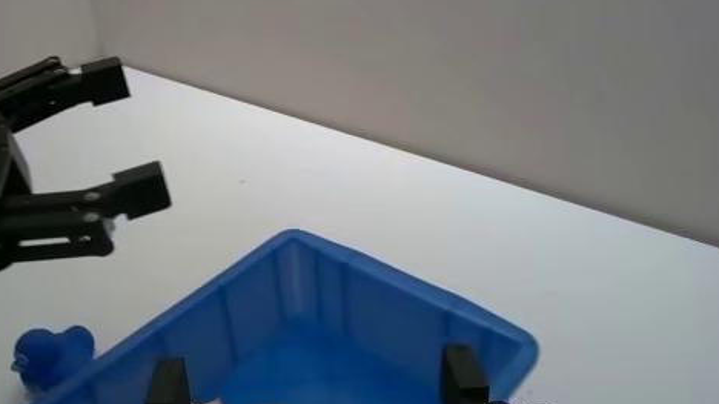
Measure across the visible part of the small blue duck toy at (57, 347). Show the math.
Physical size ≈ 4.8 cm
Edges: (19, 373), (85, 329)
Size in the image = √((85 − 19)² + (373 − 329)²) = 79 px
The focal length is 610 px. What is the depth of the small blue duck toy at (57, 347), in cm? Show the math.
Depth = focal length × physical size / size in the image = 610 × 4.8 / 79 = 37.1 cm
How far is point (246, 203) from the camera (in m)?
0.570
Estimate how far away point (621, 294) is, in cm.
43.0
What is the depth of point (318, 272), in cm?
39.6
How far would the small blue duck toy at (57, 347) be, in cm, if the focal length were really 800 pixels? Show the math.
Depth = focal length × physical size / size in the image = 800 × 4.8 / 79 = 48.6 cm
